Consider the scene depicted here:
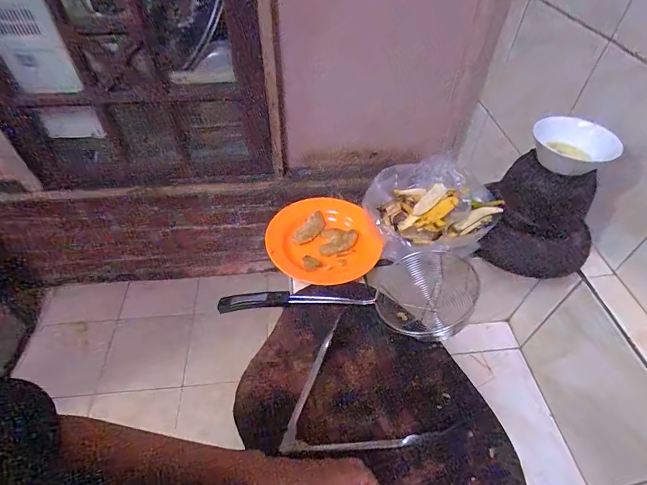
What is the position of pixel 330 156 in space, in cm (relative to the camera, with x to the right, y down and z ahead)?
(2.4, -28.7, 122.1)

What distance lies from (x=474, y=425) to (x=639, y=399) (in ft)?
1.24

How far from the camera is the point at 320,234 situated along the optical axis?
0.70 metres

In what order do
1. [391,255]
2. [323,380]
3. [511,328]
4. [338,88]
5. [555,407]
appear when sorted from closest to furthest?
1. [323,380]
2. [391,255]
3. [555,407]
4. [511,328]
5. [338,88]

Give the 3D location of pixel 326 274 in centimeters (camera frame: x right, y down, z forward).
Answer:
(0.5, 5.7, 65.2)

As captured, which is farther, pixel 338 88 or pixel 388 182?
pixel 338 88

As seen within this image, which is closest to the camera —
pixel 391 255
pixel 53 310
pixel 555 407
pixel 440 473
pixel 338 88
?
pixel 440 473

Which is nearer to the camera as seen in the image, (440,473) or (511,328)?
(440,473)

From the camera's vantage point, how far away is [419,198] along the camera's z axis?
643 millimetres

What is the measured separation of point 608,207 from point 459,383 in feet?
1.54

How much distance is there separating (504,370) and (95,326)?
1415 mm

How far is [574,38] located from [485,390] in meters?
0.87

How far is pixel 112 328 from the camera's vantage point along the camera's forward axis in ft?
4.71

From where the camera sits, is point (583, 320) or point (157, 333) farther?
point (157, 333)

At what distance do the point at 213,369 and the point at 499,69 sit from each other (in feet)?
4.81

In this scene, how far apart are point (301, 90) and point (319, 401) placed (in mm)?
808

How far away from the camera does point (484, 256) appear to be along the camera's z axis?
25.98 inches

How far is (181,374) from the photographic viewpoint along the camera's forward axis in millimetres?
1490

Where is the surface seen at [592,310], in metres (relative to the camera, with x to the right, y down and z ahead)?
(0.501, 0.128, 0.685)

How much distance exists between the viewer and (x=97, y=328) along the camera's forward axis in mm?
1418

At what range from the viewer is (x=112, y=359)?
4.763ft

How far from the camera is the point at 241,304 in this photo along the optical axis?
591 millimetres

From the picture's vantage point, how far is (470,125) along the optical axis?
1.19 metres
